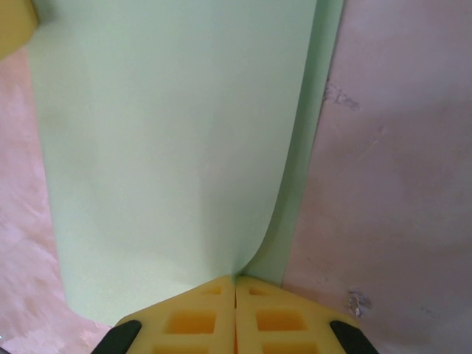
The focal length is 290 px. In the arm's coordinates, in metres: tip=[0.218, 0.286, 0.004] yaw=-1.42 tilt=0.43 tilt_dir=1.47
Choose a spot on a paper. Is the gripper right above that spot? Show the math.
Paper: pixel (163, 147)
Going straight down, the gripper lands at: (238, 289)
Error right in the picture ≈ -0.022 m
Error up in the picture ≈ 0.045 m
Picture right, in the arm's axes = (cos(yaw), sin(yaw)) = (cos(-1.42), sin(-1.42)) = (0.150, -0.989)
Picture up, in the arm's axes = (-sin(yaw), cos(yaw)) = (0.989, 0.150)
Move = error right · picture right + error up · picture up = -0.022 · (0.150, -0.989) + 0.045 · (0.989, 0.150) = (0.041, 0.029) m
Goal = tip + move = (0.218, 0.286) + (0.041, 0.029) = (0.259, 0.315) m
Distance to move = √(0.041² + 0.029²) = 0.050 m
Lined up (within 0.02 m)? 0.050 ≥ 0.02, so no
